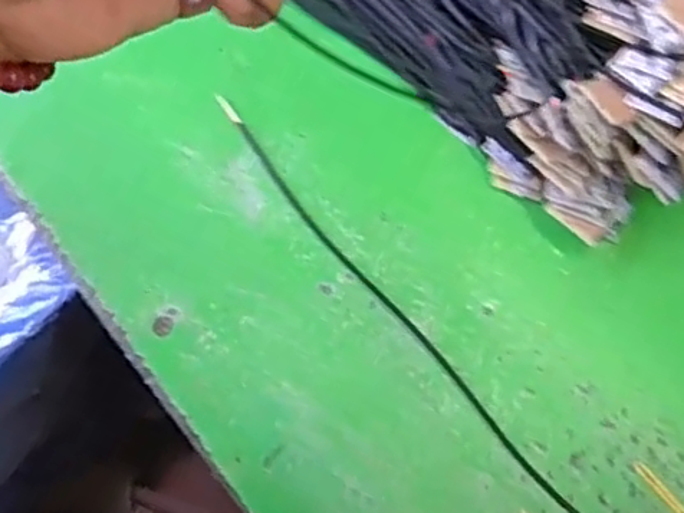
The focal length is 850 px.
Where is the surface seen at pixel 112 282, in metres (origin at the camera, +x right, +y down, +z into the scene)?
(-0.110, 0.012, 0.408)

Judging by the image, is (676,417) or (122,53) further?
(122,53)

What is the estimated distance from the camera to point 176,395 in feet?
1.299

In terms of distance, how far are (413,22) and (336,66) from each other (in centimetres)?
4.6

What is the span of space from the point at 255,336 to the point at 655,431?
0.188 meters

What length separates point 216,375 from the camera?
39.7 centimetres

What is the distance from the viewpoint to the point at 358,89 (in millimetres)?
429

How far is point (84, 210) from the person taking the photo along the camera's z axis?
1.364 ft

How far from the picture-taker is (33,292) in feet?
1.441

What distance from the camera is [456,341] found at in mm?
400

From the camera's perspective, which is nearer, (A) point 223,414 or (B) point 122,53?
(A) point 223,414

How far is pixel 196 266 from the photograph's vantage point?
41.0 centimetres

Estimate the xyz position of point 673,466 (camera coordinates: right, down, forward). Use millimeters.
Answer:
(148, 93, 386)

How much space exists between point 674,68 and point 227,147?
0.219 meters

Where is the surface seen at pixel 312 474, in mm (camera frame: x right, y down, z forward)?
(-13, 97, 389)

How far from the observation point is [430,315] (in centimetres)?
40.3

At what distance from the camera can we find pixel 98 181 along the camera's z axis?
0.420 m

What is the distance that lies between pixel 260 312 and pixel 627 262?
0.180m

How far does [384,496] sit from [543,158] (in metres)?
0.169

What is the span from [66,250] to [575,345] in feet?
0.812

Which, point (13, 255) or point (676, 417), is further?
point (13, 255)
